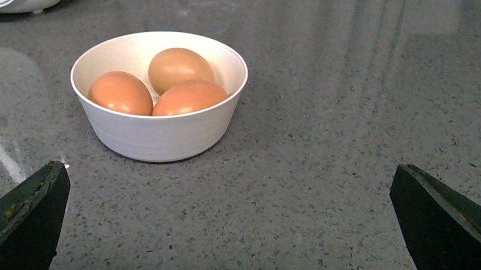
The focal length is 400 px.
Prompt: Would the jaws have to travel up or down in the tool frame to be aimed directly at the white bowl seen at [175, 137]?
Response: down

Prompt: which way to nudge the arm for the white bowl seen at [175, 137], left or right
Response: left

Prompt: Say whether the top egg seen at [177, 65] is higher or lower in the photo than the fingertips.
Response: higher

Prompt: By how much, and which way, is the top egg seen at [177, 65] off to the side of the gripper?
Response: 1.8cm to the left

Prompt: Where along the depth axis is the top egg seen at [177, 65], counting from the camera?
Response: 28.5cm

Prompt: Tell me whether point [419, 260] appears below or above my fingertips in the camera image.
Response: below

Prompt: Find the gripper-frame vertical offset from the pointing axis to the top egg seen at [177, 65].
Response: 6.1cm down

